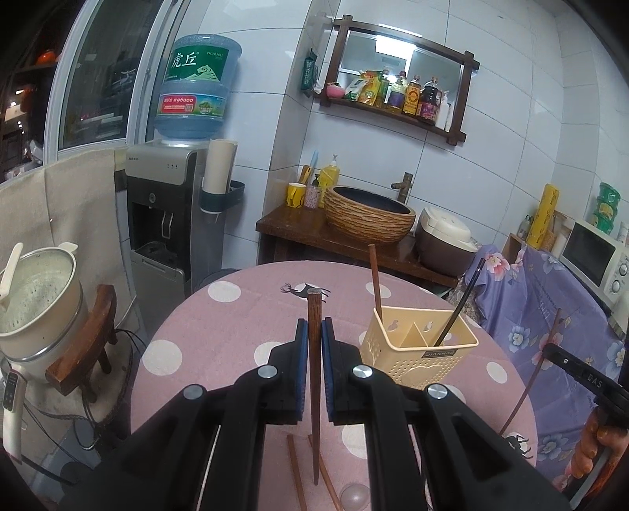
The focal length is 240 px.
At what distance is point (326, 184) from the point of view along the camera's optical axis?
44.20 inches

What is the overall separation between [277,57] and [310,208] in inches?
27.81

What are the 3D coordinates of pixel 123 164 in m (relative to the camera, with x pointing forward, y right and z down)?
(0.609, -0.690, -0.359)

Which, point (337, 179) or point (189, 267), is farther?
point (337, 179)

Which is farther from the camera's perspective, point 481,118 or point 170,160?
point 481,118

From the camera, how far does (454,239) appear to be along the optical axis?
71.5 centimetres

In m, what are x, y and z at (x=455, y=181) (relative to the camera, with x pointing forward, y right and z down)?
(1.052, 0.733, -0.433)

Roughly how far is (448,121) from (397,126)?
0.868 feet

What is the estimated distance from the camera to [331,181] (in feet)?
3.698

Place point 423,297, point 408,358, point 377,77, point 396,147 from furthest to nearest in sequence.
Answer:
point 396,147 > point 377,77 > point 423,297 > point 408,358

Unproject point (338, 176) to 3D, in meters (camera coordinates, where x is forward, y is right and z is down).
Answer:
(1.161, 0.121, -0.443)

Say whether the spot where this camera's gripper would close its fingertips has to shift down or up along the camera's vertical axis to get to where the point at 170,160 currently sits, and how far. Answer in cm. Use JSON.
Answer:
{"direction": "up", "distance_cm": 34.4}

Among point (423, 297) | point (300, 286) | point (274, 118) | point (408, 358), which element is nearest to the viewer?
point (408, 358)

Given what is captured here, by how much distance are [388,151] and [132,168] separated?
112.5 cm

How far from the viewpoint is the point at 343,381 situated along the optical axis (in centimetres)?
7.4

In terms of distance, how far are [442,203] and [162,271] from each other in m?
1.337

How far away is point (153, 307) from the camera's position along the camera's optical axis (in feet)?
2.878

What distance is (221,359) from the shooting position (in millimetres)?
334

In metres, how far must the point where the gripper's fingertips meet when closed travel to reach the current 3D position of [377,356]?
0.156

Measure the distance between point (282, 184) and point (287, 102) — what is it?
14.84 inches

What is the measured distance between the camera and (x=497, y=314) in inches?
28.51

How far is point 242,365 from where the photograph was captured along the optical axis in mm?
335

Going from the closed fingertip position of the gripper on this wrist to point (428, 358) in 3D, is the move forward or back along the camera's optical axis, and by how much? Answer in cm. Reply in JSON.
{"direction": "forward", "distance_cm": 11.0}

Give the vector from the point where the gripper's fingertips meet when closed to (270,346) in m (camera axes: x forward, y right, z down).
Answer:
(0.254, -0.074, 0.103)

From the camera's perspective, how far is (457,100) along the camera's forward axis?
2.740 feet

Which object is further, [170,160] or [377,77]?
[377,77]

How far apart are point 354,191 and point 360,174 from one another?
0.487ft
